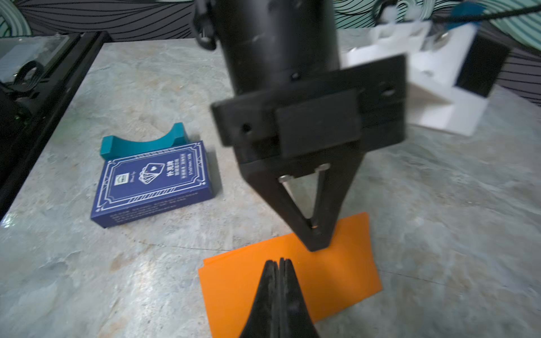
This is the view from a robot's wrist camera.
Input: What is the depth value of the blue card box? (Unit: inches)
Output: 6.8 in
Input: How much distance lies between the blue card box seen at column 155, row 181 and the paper seen at column 336, row 277, point to point? (Unit: inches)
Output: 6.6 in
Input: What would you say the width of the blue card box is? (Unit: inches)
Output: 2.4 in
